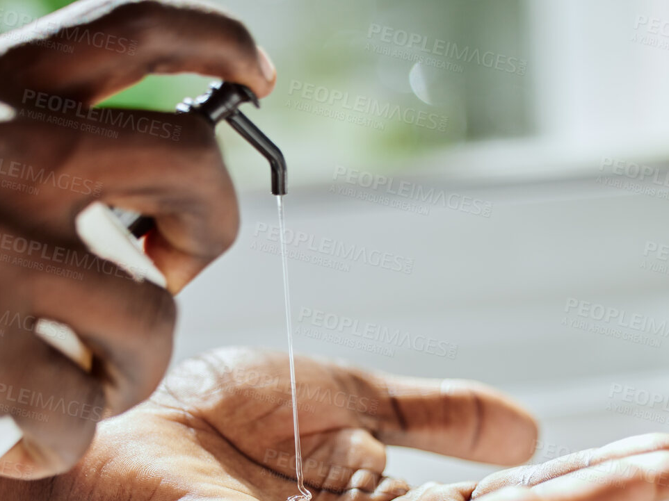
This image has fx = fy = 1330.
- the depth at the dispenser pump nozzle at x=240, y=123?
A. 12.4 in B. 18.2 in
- A. 12.4 in
